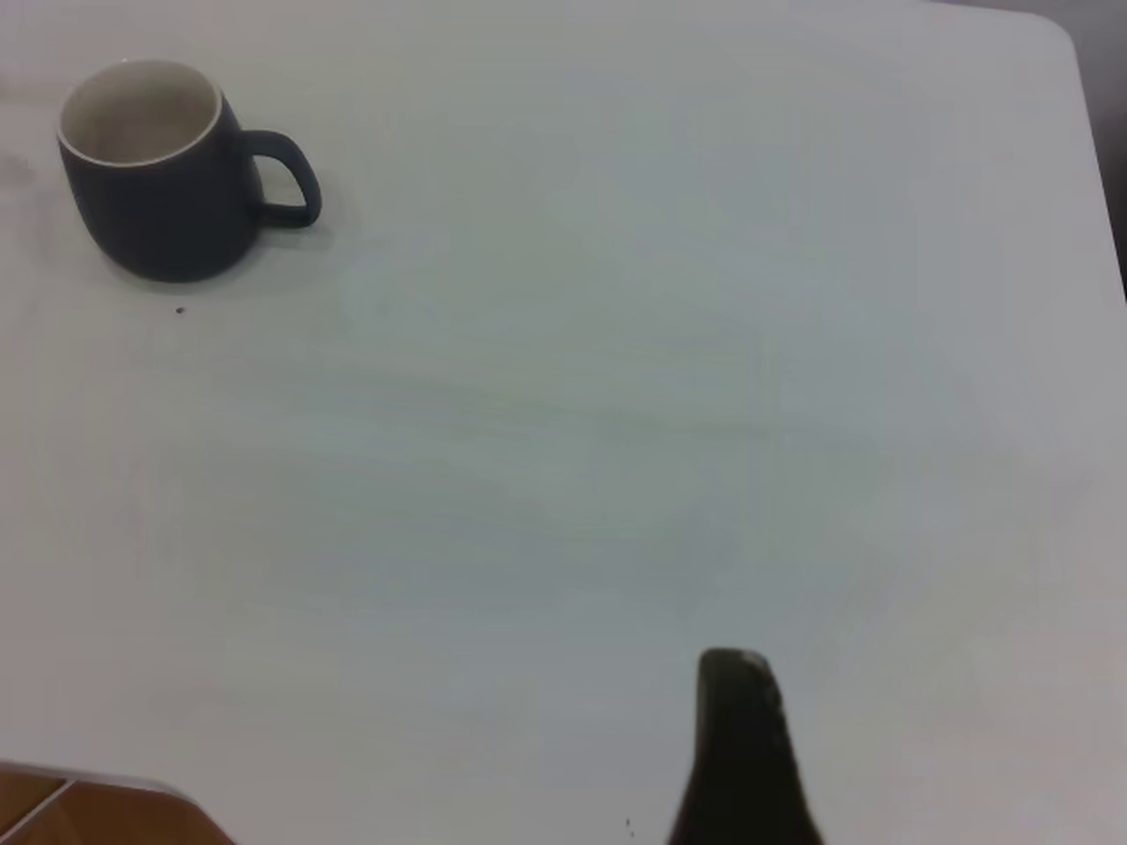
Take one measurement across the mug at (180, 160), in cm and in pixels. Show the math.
Actual size ≈ 9.2 cm
Edges: (81, 212), (241, 129)
Apparent size = √((241 - 81)² + (212 - 129)²) = 180 px
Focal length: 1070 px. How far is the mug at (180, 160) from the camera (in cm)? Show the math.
Distance = focal length × actual size / apparent size = 1070 × 9.2 / 180 = 54.7 cm
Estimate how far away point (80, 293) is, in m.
0.582
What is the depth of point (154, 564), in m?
0.501
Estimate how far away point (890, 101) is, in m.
0.671
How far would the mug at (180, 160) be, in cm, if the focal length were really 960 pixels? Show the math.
Distance = focal length × actual size / apparent size = 960 × 9.2 / 180 = 49.1 cm
